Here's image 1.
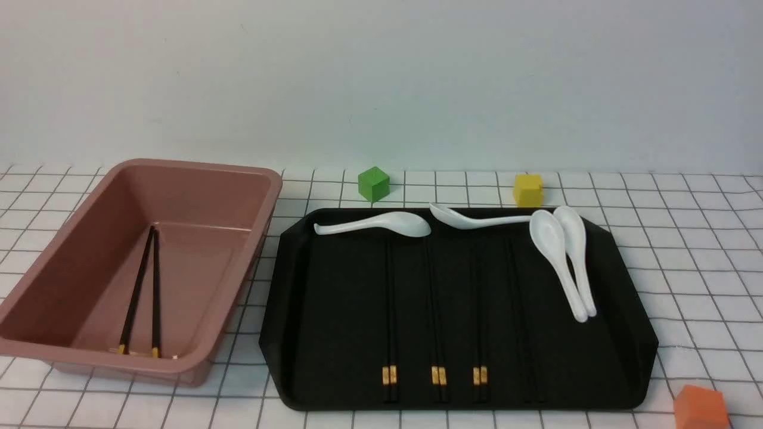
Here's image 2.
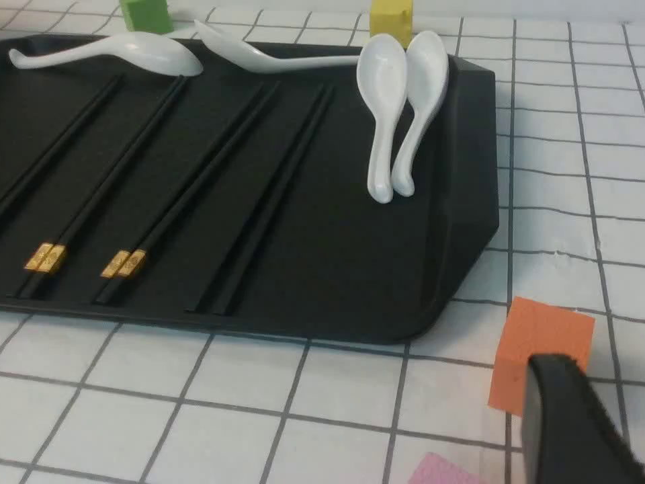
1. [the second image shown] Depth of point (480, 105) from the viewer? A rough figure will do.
~397 mm
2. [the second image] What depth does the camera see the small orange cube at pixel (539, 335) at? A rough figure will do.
~246 mm
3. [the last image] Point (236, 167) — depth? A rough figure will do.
~425 mm
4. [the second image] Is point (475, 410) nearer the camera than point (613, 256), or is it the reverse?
point (475, 410)
